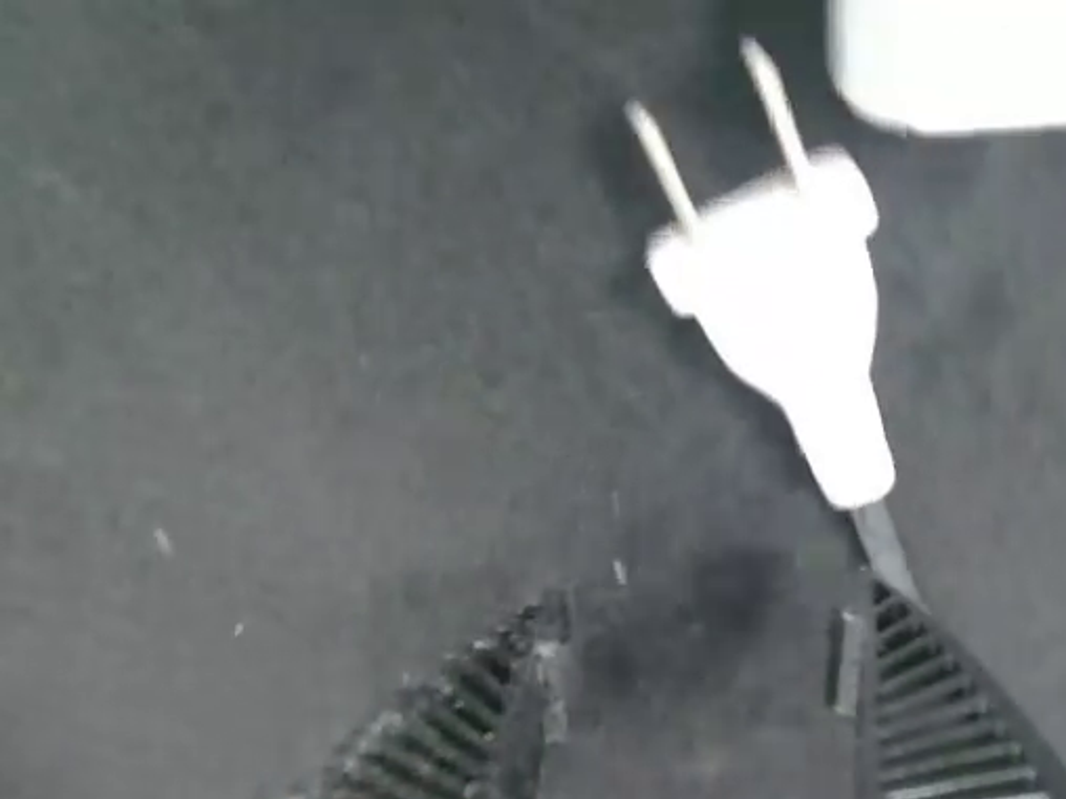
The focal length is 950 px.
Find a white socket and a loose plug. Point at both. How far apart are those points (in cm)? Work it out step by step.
White socket: at (1025, 59), depth ≈ 9.3 cm
Loose plug: at (787, 313), depth ≈ 10.7 cm
Gap in the image plane ≈ 3.0 cm
Depth gap = 10.7 − 9.3 = 1.4 cm
Total distance = √(gap in the image plane² + depth gap²) = √(3.0² + 1.4²) = 3.3 cm
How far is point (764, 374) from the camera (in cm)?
11.3
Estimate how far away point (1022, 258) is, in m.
0.117
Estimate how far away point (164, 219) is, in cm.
10.9
